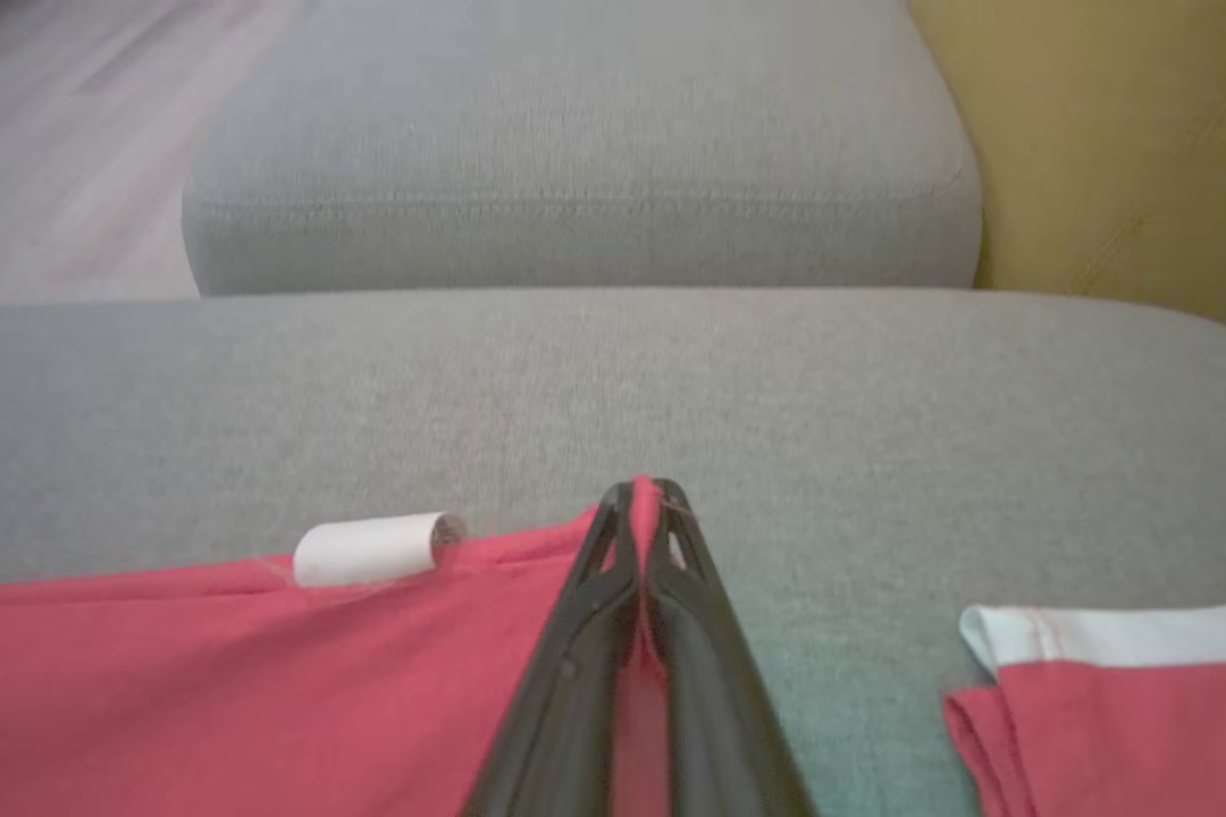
Question: Tell me the coordinates of the white tag in the camera's frame of reference, where the axes are x right, y down, z forward, in inches.
Answer: [-2.7, 1.0, 5.7]

